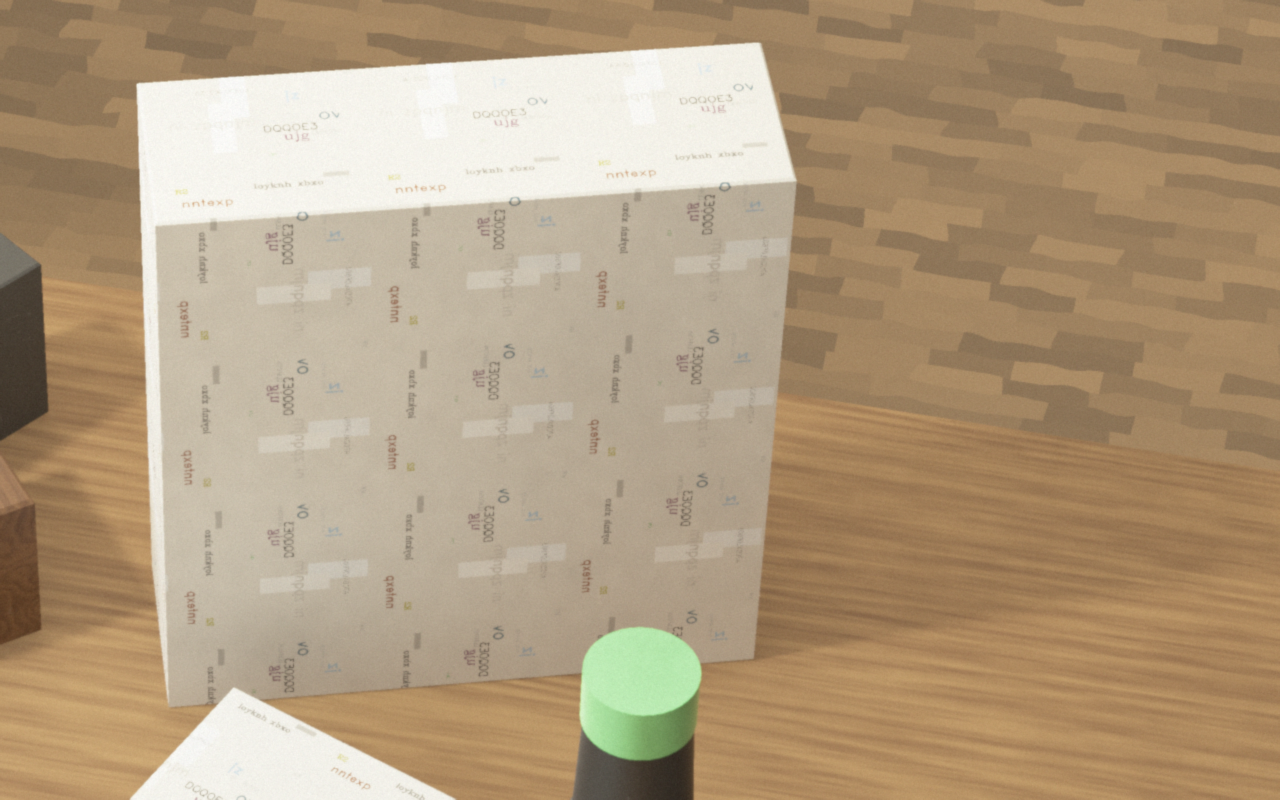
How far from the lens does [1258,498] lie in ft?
5.505

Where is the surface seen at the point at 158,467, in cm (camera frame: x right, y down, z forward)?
(-14.4, 2.0, 153.8)

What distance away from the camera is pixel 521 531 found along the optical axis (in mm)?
1559

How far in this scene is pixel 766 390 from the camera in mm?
1532

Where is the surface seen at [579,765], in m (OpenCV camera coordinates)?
(-0.016, 0.094, 1.319)

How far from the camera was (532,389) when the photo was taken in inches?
59.72

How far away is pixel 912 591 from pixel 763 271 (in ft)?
0.597

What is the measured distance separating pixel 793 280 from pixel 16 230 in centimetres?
46.4

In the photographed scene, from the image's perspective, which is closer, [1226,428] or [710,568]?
[710,568]

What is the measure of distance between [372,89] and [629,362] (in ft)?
0.365

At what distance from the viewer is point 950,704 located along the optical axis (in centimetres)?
160.7

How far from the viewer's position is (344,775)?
1534 millimetres

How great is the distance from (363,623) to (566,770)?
0.253 feet

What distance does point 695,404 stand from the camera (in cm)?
153.2

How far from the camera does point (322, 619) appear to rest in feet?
5.161

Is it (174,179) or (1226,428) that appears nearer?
(174,179)

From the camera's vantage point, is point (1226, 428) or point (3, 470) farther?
point (1226, 428)

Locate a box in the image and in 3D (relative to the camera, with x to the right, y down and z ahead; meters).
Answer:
[459, 365], at (-0.053, -0.010, 1.505)
